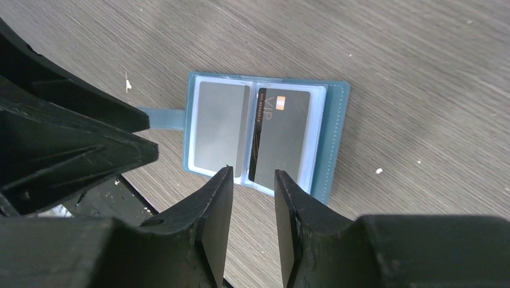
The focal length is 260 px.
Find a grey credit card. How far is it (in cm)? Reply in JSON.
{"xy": [282, 147], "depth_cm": 23.3}
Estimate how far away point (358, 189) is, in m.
0.217
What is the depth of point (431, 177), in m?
0.196
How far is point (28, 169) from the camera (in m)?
0.136
